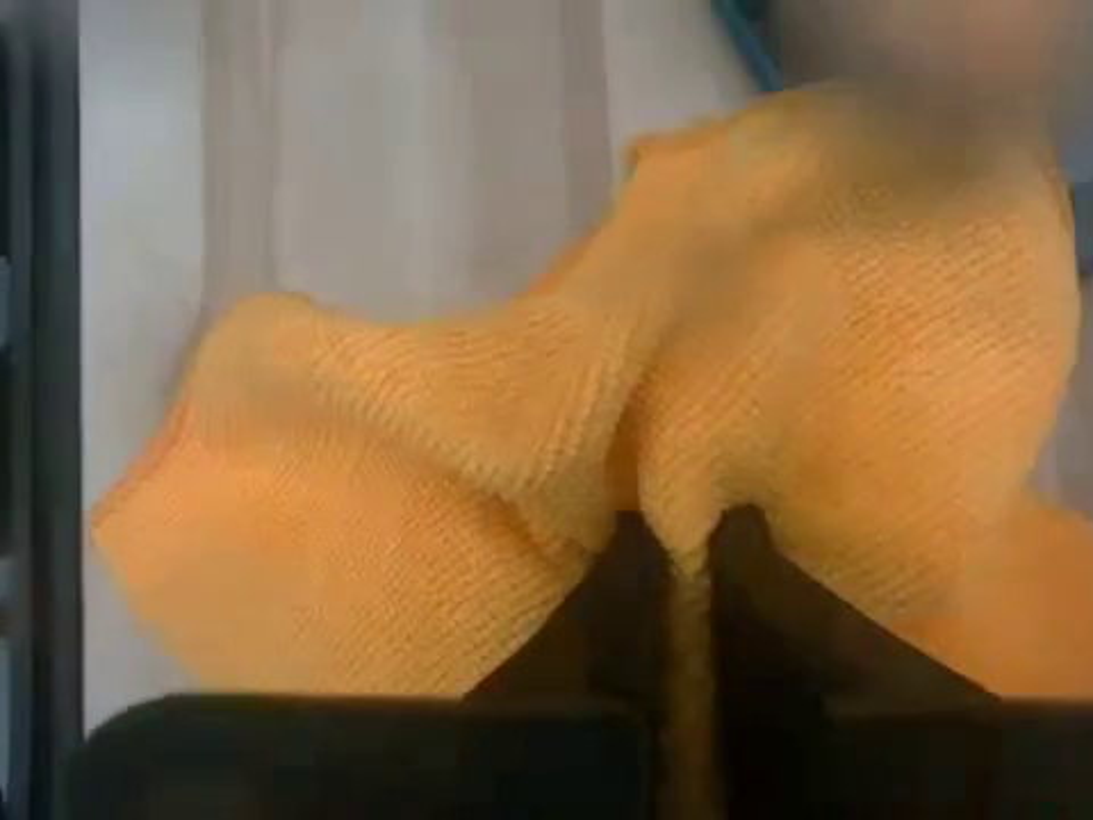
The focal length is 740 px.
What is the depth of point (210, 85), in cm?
18.0
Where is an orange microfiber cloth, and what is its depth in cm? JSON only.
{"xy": [791, 345], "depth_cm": 9.3}
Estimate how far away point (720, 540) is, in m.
0.091
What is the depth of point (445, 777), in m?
0.034
